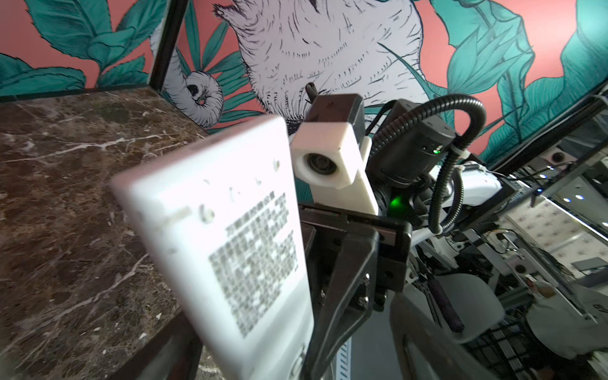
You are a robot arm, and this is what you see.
The point at (372, 144) lies at roughly 0.164 metres from the camera.
A string stretched from the point at (107, 304) to the point at (372, 144) would measure 0.403 metres.
The direct distance between the point at (368, 53) and the point at (155, 290) works out to 0.690 metres.
In camera coordinates, the point at (155, 290) has a depth of 0.347 metres.
From the viewpoint of this photo, the point at (540, 261) is 0.468 metres away.
The range from the camera to the point at (288, 150) is 0.071 metres.
The point at (489, 15) lies at roughly 0.495 metres from the camera.
